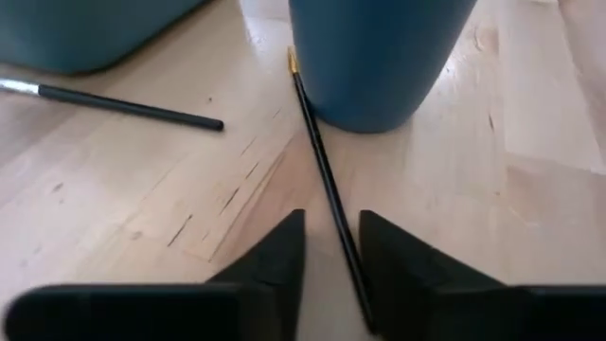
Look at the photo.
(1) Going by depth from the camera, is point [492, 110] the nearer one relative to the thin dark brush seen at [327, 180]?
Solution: no
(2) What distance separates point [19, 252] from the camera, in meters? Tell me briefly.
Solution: The distance from the camera to point [19, 252] is 0.093 meters.
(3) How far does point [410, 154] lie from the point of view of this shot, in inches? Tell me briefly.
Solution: The distance from the camera to point [410, 154] is 4.9 inches.
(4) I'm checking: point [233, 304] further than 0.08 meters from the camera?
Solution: no
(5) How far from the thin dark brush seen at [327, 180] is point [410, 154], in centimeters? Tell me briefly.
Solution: Point [410, 154] and the thin dark brush seen at [327, 180] are 3.8 centimeters apart.
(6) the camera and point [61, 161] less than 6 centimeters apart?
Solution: no
